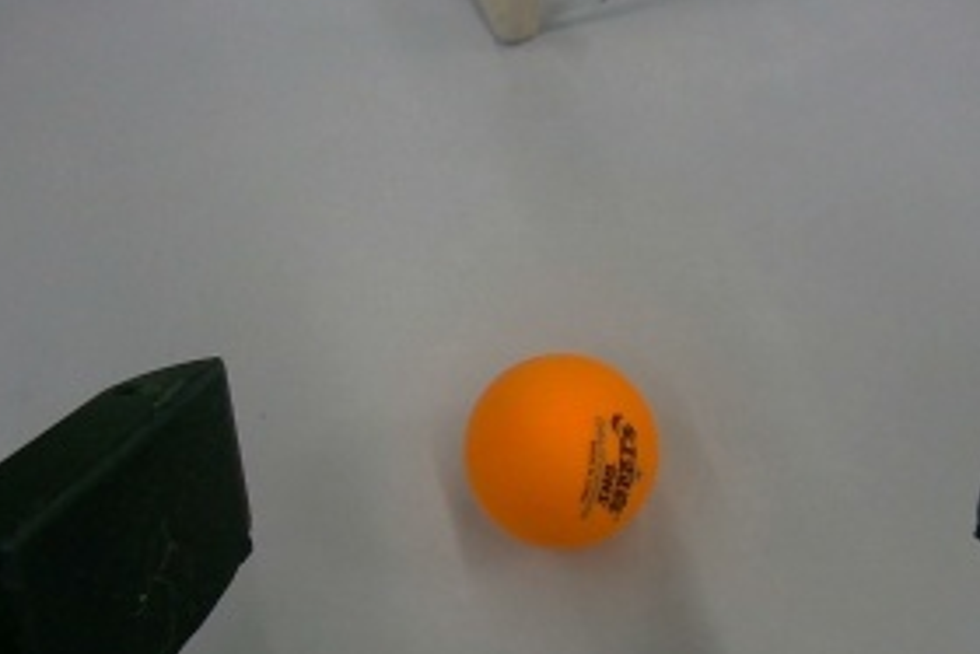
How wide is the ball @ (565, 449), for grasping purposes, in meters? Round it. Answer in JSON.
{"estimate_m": 0.04}

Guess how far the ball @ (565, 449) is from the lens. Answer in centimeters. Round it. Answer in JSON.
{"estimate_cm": 14}

